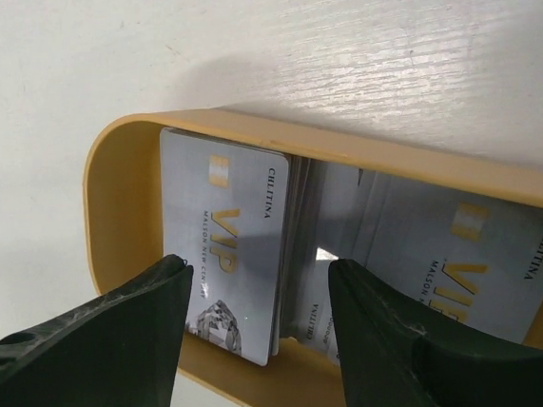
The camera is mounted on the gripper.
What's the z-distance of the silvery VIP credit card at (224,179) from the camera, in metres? 0.148
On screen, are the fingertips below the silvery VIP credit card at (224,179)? Yes.
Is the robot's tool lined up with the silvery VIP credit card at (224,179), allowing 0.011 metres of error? No.
